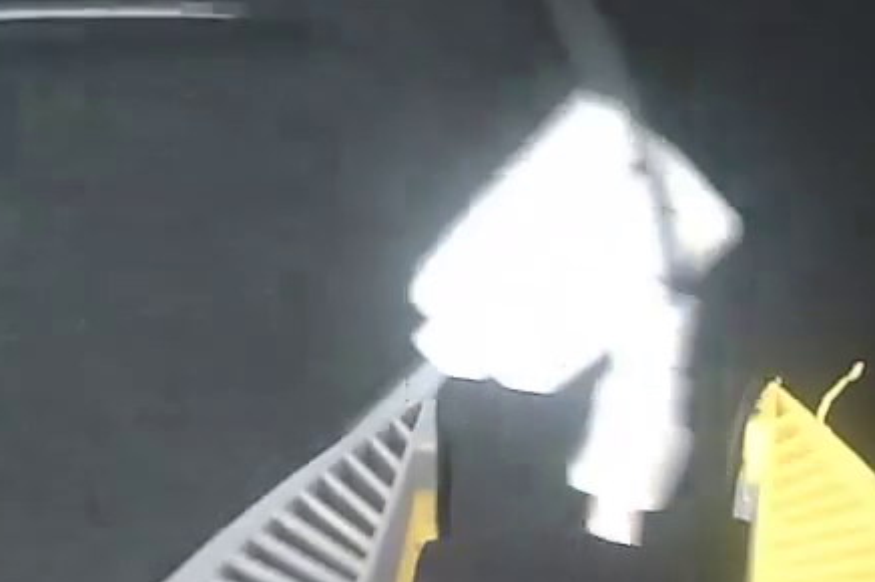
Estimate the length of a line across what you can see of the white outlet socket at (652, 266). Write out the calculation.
True size: about 5.0 cm
Opposite edges: (532, 392), (719, 198)
Apparent size = sqrt((719 - 532)^2 + (392 - 198)^2) = 269 px
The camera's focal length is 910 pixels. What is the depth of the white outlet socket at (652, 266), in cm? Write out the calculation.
Depth = focal length * true size / apparent size = 910 * 5.0 / 269 = 16.9 cm
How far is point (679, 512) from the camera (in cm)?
18.3
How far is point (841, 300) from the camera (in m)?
0.175
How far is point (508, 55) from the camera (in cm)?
16.3
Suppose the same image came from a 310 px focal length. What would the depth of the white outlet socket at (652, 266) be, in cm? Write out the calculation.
Depth = focal length * true size / apparent size = 310 * 5.0 / 269 = 5.8 cm
